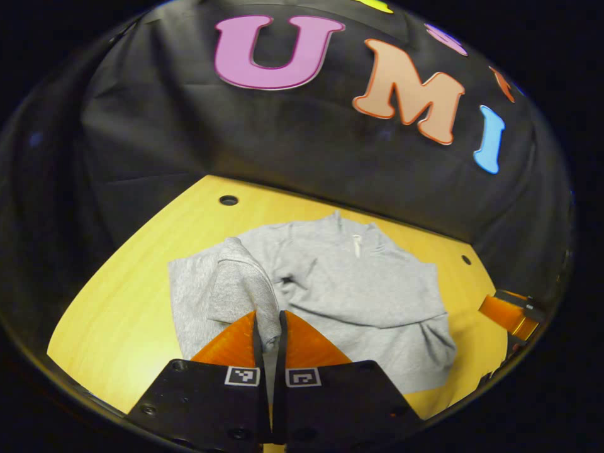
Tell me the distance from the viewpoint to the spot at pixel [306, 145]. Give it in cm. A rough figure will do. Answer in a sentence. I'd say 48 centimetres.
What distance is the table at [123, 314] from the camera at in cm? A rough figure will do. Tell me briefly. Depth: 17 centimetres.
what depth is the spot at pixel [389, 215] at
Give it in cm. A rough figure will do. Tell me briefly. Looks like 59 centimetres.
